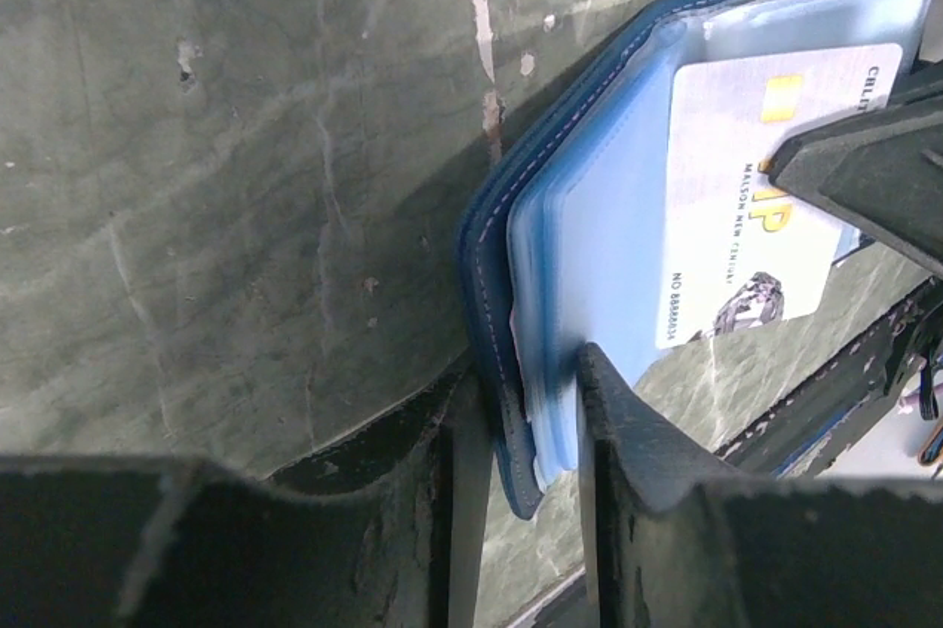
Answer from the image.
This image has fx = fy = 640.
<question>Say whether the arm needs to shift left or right to align with the open card holder at pixel column 600, row 220.</question>
<answer>Right</answer>
<question>From the tips of the fingers, how far forward along the approach axis is the open card holder at pixel column 600, row 220 in cm?</question>
<answer>1.0 centimetres</answer>
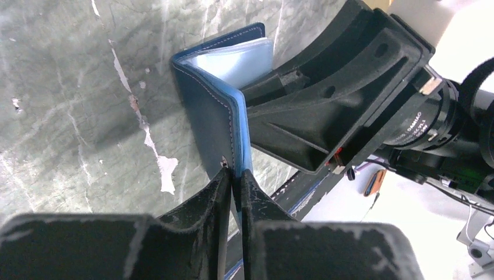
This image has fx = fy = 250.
<question>Say whether the arm needs to shift left or right to align with the card holder at pixel column 209, row 116.</question>
<answer>Left</answer>
<question>From the tips of the fingers, how far forward along the approach axis is the card holder at pixel column 209, row 116 in cm?</question>
<answer>2.5 centimetres</answer>
